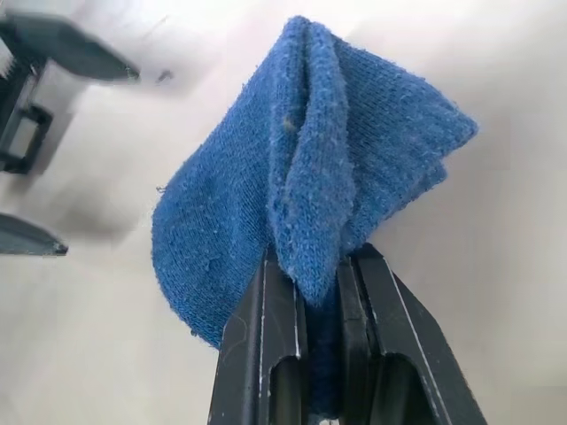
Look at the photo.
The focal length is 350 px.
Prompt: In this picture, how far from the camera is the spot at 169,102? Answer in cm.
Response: 18.1 cm.

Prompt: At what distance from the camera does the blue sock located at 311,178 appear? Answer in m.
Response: 0.067 m.

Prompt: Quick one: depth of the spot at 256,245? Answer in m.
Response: 0.094 m.

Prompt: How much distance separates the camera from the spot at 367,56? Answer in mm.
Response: 85 mm.

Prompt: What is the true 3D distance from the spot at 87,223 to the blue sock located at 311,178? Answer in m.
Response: 0.151 m.

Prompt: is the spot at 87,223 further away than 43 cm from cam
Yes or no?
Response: No.

